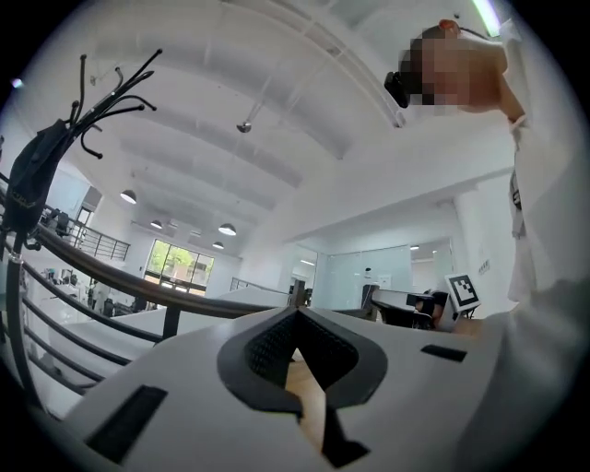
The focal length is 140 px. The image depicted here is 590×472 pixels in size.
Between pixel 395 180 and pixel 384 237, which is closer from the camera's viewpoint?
pixel 395 180

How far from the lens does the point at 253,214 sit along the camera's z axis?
16.139 feet

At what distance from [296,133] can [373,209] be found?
1.991 metres

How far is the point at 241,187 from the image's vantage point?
3.935 m

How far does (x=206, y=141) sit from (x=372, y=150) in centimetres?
330.1

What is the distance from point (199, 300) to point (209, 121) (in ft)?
10.983

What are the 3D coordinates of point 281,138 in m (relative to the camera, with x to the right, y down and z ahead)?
(-0.266, -1.956, 2.436)

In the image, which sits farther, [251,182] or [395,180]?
[251,182]

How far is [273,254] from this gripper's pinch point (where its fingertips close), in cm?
415.6

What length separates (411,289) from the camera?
2.312 metres

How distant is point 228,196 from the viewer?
4128 mm

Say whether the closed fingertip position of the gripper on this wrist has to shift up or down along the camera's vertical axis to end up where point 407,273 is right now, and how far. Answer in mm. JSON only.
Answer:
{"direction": "down", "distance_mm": 736}

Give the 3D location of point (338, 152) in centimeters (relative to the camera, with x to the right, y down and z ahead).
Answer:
(84.6, -163.5, 239.6)

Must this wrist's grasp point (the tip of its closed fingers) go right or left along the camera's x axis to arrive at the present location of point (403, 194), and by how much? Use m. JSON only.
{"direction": "right", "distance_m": 1.191}

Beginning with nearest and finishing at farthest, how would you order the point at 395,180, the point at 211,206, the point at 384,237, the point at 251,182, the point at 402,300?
the point at 402,300
the point at 395,180
the point at 384,237
the point at 251,182
the point at 211,206

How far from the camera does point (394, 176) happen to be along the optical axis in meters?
1.429

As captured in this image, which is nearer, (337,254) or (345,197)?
(345,197)

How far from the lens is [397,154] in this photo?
143.4 centimetres

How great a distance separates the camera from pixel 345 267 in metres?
3.895

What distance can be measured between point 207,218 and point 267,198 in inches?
113.95

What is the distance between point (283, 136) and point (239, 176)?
173.1cm

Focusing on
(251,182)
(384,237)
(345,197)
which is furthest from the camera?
(251,182)

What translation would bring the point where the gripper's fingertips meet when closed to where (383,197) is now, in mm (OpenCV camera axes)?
(1062, -530, 1392)

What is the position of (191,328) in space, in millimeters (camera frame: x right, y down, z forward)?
(-488, 433, 495)

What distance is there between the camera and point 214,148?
269.4 centimetres

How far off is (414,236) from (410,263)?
24.04 inches

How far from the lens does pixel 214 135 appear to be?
2432mm
